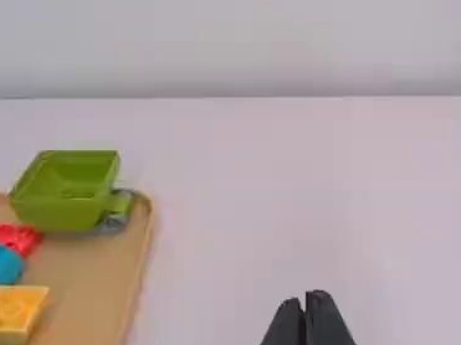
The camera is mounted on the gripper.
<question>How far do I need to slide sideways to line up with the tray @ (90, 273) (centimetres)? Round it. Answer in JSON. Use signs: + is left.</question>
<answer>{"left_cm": 15}</answer>
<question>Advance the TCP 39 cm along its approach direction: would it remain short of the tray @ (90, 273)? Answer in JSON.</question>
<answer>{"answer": false}</answer>
